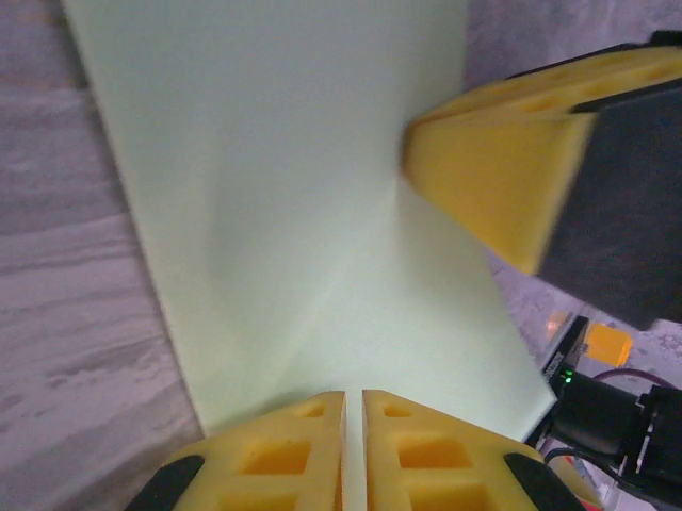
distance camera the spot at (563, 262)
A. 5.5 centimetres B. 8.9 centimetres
B. 8.9 centimetres
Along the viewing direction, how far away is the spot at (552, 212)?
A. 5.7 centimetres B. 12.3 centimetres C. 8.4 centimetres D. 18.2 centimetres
C. 8.4 centimetres
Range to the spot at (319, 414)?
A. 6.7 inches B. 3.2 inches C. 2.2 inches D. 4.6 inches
B. 3.2 inches
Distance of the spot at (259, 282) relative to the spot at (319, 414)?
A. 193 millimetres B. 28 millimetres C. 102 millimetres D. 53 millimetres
B. 28 millimetres
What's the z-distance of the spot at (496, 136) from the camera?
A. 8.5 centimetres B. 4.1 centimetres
A. 8.5 centimetres
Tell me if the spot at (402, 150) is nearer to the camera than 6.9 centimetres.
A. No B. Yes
A. No
